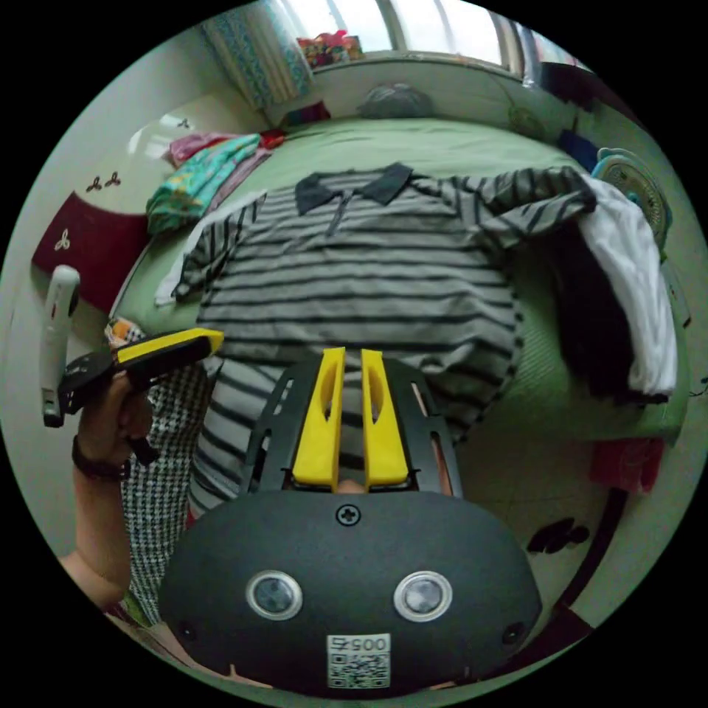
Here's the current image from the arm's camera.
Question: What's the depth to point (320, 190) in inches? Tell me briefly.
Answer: Looks like 14.8 inches.

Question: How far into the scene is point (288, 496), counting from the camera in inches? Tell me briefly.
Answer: Looks like 1.9 inches.

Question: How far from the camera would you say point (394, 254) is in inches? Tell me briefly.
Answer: Around 11.5 inches.

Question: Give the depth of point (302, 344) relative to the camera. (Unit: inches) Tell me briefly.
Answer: 11.0 inches, roughly.

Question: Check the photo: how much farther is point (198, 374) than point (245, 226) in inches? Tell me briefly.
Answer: 7.8 inches more distance.

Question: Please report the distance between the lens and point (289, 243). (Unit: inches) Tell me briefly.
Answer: About 13.7 inches from the camera.

